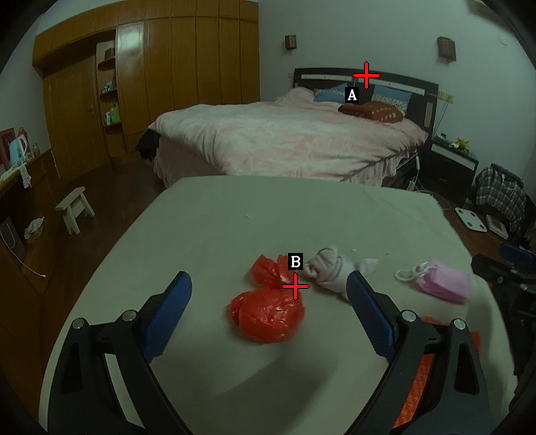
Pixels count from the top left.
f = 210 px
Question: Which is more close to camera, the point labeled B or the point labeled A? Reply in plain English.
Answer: That would be the point labeled B.

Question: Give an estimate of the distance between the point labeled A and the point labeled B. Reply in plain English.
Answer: They're about 98.5 in apart.

